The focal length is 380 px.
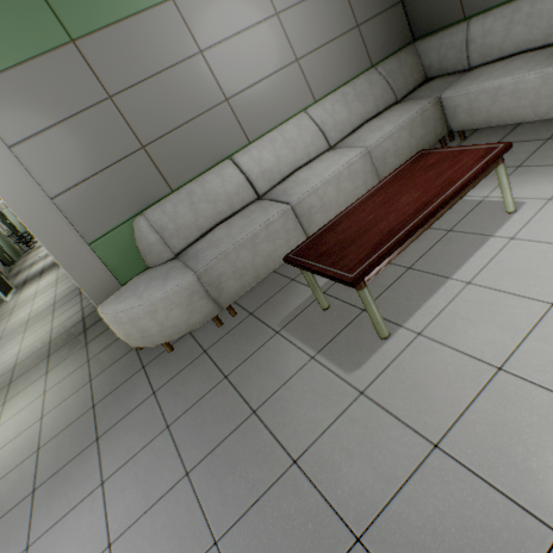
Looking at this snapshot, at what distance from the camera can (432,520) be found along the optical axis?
1.50 m

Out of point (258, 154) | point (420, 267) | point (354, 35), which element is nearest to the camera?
point (420, 267)

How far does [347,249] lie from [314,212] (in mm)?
1325

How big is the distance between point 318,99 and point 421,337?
10.8ft

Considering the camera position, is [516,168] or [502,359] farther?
[516,168]

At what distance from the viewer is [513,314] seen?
205 cm

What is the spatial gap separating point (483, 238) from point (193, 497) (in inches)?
97.6

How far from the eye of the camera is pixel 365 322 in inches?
102

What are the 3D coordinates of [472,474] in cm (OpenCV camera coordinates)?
(79, 79, 155)

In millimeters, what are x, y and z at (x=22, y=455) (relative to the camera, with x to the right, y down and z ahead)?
(-2126, 1487, 3397)

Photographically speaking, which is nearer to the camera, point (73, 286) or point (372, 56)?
point (372, 56)

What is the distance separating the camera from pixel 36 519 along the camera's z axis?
2661 millimetres

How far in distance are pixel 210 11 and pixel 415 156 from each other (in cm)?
249

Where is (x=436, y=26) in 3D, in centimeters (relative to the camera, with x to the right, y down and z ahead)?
(201, -314, 451)

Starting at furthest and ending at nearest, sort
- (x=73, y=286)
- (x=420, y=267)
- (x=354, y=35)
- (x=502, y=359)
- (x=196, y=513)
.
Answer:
1. (x=73, y=286)
2. (x=354, y=35)
3. (x=420, y=267)
4. (x=196, y=513)
5. (x=502, y=359)

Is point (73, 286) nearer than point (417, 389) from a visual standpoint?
No

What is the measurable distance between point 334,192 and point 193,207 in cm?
140

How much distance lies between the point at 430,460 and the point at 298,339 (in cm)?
129

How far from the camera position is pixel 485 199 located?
3.06 meters

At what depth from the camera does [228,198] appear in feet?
12.7

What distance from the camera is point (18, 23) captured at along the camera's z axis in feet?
9.91

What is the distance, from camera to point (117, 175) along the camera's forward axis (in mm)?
3600

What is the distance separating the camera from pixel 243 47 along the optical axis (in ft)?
12.7
